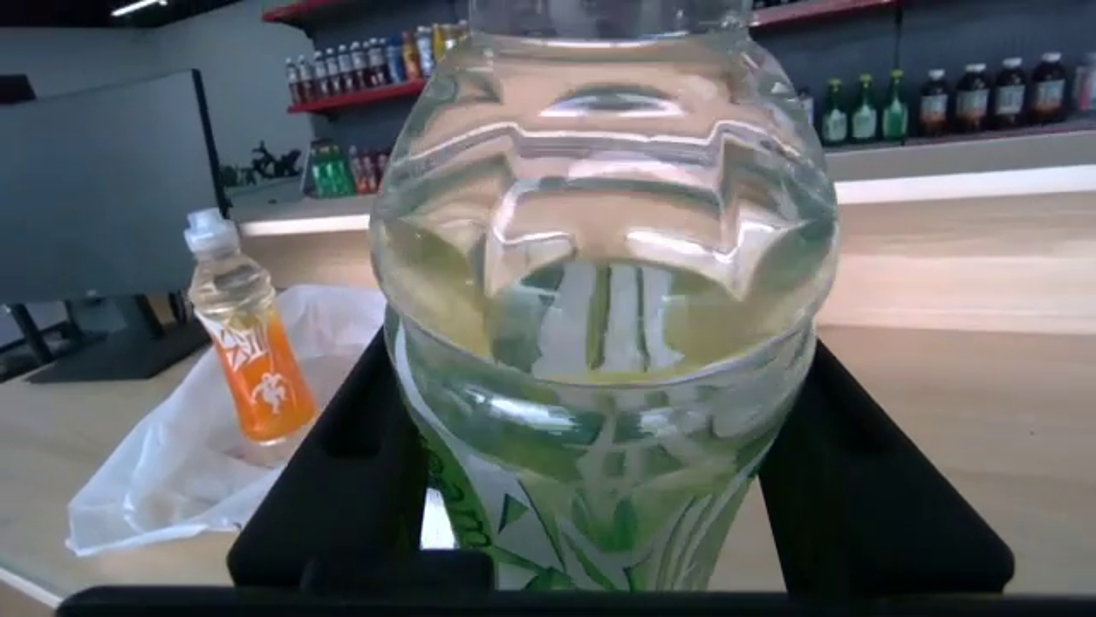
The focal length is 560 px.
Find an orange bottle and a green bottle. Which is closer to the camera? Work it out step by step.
Orange bottle: at (230, 283), depth ≈ 49.9 cm
Green bottle: at (896, 112), depth ≈ 172.1 cm
Comparison: 49.9 < 172.1
Answer: orange bottle
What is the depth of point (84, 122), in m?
0.766
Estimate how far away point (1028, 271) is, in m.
0.506
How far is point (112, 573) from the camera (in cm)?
42.8
